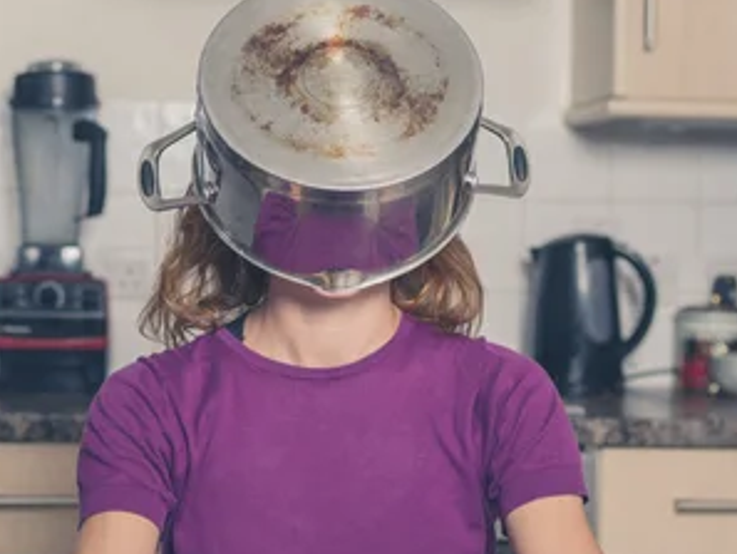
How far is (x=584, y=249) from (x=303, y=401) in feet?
4.83

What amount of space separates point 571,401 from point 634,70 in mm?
525

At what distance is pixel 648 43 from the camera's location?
273 centimetres

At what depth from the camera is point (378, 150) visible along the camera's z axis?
1056 millimetres

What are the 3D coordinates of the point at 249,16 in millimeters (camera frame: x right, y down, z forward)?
(-78, -170, 1132)

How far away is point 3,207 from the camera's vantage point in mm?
2881

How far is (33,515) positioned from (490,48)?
117 cm

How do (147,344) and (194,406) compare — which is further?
(147,344)

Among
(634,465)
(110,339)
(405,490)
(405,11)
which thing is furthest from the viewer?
(110,339)

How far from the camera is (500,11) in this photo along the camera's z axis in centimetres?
303

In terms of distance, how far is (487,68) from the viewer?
9.86 ft

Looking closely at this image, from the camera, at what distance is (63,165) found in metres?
2.85

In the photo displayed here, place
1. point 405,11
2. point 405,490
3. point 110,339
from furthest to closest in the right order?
1. point 110,339
2. point 405,490
3. point 405,11

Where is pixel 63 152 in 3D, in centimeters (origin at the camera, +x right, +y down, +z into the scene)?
(-50, -20, 285)

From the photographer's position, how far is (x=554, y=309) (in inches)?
111

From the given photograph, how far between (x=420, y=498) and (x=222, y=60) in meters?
0.43

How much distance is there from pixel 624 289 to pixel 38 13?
110 cm

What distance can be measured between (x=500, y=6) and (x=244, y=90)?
199cm

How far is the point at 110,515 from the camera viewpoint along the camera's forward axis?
129cm

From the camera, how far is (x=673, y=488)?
244 centimetres

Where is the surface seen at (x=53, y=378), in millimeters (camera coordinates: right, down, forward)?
(-498, 161, 2717)

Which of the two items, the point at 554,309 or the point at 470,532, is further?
the point at 554,309

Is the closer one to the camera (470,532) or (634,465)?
(470,532)
